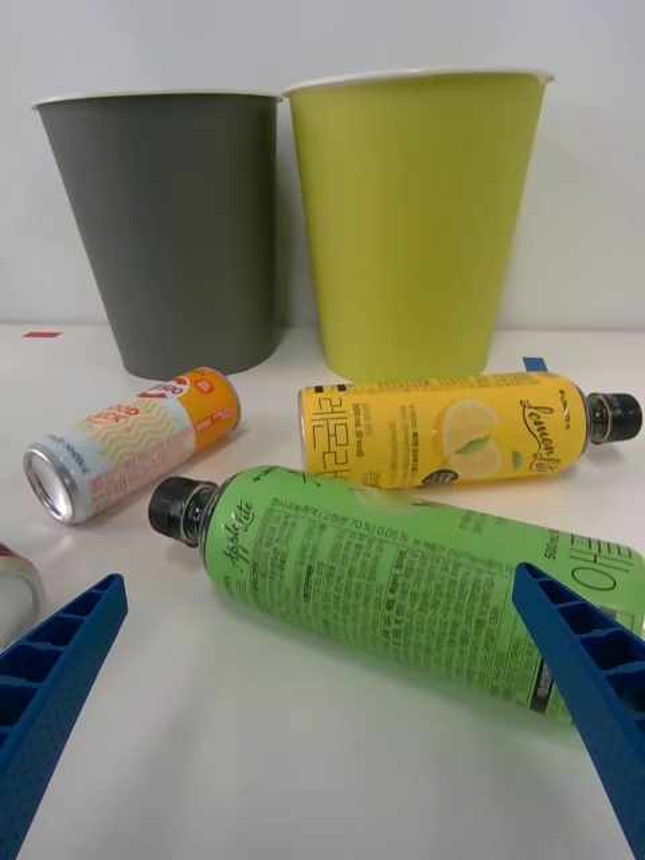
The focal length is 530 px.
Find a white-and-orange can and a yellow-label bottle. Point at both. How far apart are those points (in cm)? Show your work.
White-and-orange can: pixel (100, 461), depth ≈ 29.1 cm
Yellow-label bottle: pixel (503, 425), depth ≈ 29.3 cm
Offset across the image ≈ 22.5 cm
Depth offset = 29.3 − 29.1 = 0.2 cm
Total distance = √(offset across the image² + depth offset²) = √(22.5² + 0.2²) = 22.5 cm
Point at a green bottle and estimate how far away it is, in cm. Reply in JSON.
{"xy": [423, 586], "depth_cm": 18.1}
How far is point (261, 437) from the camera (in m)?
0.391
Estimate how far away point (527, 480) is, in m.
0.329
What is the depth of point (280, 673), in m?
0.215
